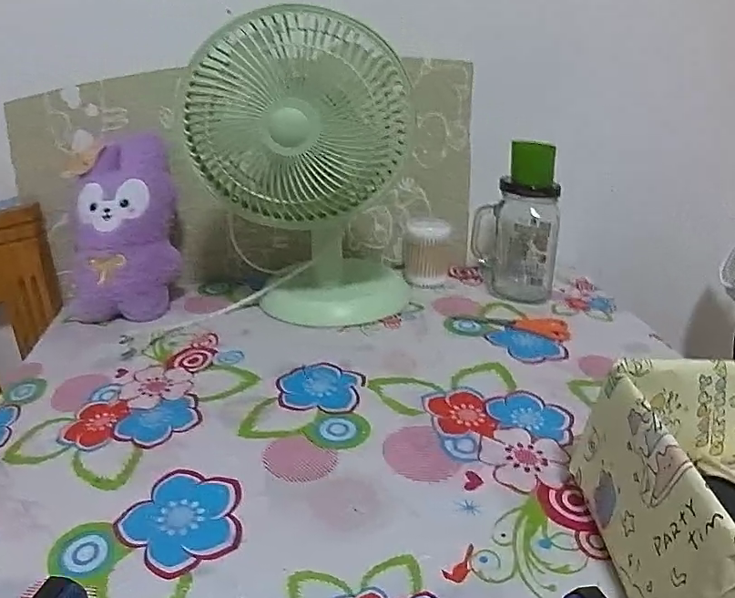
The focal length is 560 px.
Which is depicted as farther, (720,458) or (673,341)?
(673,341)

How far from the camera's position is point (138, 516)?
319 millimetres

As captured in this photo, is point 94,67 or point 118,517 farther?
point 94,67

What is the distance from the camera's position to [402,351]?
533 millimetres

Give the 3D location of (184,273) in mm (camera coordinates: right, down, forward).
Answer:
(-239, -40, 715)

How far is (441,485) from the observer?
35.5cm

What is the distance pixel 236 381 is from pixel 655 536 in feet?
1.186

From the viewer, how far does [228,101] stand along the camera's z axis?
18.36 inches

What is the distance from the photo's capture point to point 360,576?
0.921 feet

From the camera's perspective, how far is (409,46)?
0.660 m

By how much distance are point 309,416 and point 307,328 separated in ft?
0.534

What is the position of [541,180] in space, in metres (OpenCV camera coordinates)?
(0.196, -0.140, 0.608)

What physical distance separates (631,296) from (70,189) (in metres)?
0.834

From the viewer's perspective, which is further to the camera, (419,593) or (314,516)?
(314,516)

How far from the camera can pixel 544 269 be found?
635 millimetres

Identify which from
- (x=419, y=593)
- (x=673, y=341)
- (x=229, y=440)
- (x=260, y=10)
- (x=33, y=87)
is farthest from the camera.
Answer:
(x=673, y=341)

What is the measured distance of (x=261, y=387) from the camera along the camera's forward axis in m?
0.470

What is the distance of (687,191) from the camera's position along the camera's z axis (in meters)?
0.787

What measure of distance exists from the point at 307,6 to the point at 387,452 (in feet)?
1.232

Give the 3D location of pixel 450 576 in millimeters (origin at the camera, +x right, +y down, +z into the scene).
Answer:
(49, 151, 281)

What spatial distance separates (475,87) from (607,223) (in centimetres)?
28.3

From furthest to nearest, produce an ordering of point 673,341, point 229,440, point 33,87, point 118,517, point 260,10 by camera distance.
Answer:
point 673,341
point 33,87
point 260,10
point 229,440
point 118,517

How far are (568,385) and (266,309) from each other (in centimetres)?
33.1
